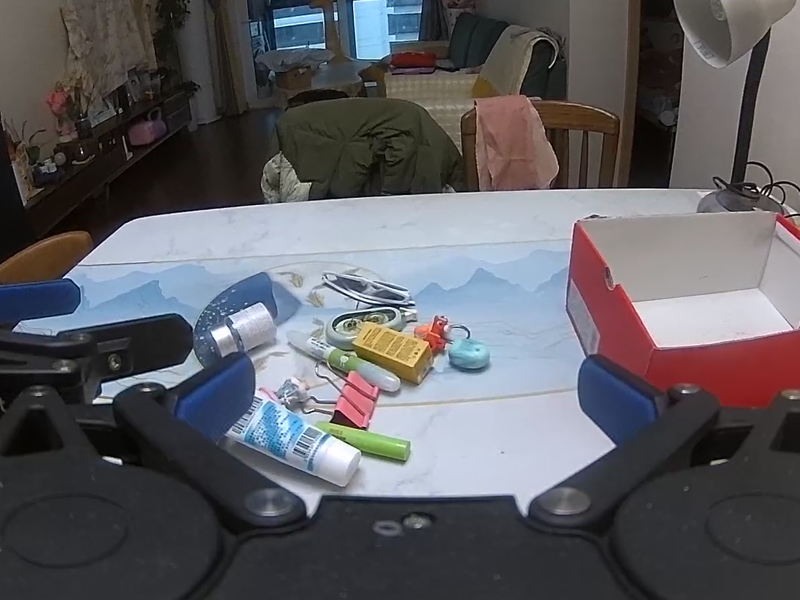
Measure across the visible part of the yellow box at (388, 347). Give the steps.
Physical size: about 7.8 cm
Endpoints: (359, 333), (429, 368)
Size in the image = sqrt((429 - 359)^2 + (368 - 333)^2) = 78 px
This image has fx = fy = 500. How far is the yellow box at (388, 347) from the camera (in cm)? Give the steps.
Depth = focal length * physical size / size in the image = 500 * 7.8 / 78 = 50.0 cm
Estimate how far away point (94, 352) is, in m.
0.13
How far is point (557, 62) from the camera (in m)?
2.23
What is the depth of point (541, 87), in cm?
225.5
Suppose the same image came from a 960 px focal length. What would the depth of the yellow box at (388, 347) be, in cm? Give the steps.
Depth = focal length * physical size / size in the image = 960 * 7.8 / 78 = 96.0 cm
